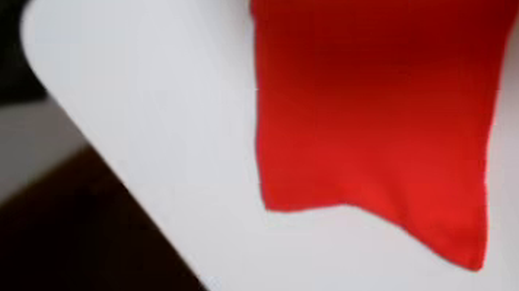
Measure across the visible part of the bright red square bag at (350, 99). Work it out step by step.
Physical size ≈ 10.7 cm
Edges: (256, 85), (491, 122)
Size in the image = √((491 − 256)² + (122 − 85)²) = 238 px
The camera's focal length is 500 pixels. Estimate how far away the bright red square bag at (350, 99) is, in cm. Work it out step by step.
Depth = focal length × physical size / size in the image = 500 × 10.7 / 238 = 22.5 cm
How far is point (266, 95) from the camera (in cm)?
24.3
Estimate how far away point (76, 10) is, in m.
0.27
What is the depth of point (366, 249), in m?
0.26
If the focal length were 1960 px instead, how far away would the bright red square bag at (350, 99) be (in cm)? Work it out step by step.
Depth = focal length × physical size / size in the image = 1960 × 10.7 / 238 = 88.1 cm
